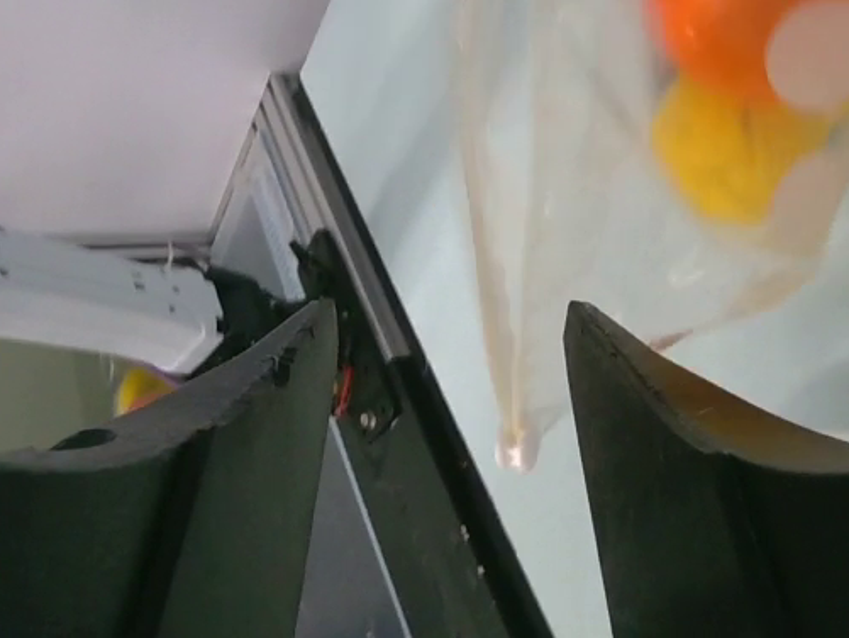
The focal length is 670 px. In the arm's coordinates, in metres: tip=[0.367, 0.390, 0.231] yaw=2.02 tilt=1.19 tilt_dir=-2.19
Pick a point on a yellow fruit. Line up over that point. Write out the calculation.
Yellow fruit: pixel (729, 146)
Going straight down, the gripper lands at: (837, 286)
Error right in the picture ~ 0.003 m
Error up in the picture ~ 0.051 m
Picture right, in the arm's axes = (cos(yaw), sin(yaw)) = (cos(2.02), sin(2.02)) = (-0.434, 0.901)
Picture up, in the arm's axes = (-sin(yaw), cos(yaw)) = (-0.901, -0.434)
Move = error right * picture right + error up * picture up = 0.003 * (-0.434, 0.901) + 0.051 * (-0.901, -0.434) = (-0.047, -0.019) m
Goal = tip + move = (0.367, 0.390) + (-0.047, -0.019) = (0.320, 0.371) m
Distance to move = sqrt((-0.047)**2 + (-0.019)**2) = 0.051 m
Lined up to begin with (within 0.02 m)? 0.051 >= 0.02, so no
